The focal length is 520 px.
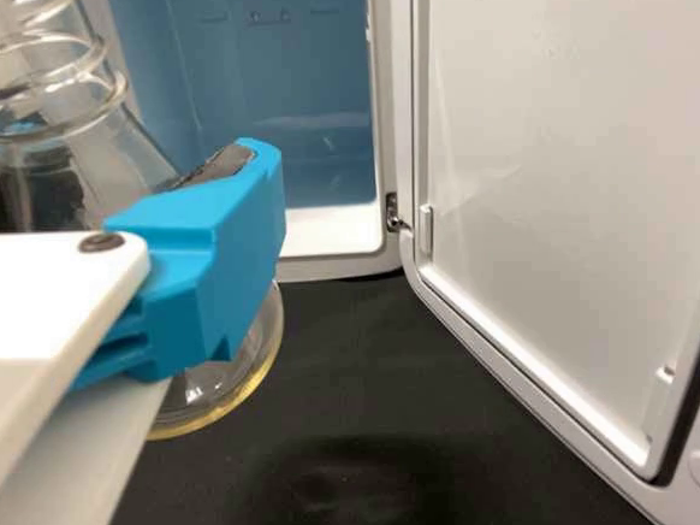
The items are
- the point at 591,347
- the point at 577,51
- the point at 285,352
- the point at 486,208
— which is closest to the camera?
the point at 577,51

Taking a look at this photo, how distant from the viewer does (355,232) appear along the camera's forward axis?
0.454 m

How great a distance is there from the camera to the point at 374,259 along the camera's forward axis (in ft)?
1.410

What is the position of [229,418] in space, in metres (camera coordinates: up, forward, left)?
(-0.096, 0.326, 0.075)

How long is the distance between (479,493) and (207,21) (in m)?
0.495

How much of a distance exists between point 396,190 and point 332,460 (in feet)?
0.655

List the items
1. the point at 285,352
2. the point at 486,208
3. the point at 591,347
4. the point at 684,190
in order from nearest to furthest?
the point at 684,190 → the point at 591,347 → the point at 486,208 → the point at 285,352

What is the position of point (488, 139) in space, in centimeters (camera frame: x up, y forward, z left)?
(6.5, 27.6, -7.3)

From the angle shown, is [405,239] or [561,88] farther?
[405,239]

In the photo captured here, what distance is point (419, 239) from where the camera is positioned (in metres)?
0.372

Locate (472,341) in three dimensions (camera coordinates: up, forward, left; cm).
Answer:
(-5.1, 33.8, -7.9)

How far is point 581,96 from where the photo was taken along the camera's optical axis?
212mm

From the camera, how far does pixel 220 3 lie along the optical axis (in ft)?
1.720

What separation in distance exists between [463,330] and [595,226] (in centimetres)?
13.9

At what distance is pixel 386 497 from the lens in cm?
26.8

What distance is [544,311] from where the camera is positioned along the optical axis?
269 millimetres

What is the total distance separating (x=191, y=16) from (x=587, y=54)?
44.5cm

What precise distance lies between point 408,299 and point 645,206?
0.745 ft

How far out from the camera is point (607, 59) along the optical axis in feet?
0.642

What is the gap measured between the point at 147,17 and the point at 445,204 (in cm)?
37.6

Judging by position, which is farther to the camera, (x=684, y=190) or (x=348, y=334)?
(x=348, y=334)

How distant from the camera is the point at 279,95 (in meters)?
0.569

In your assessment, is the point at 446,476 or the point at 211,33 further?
the point at 211,33
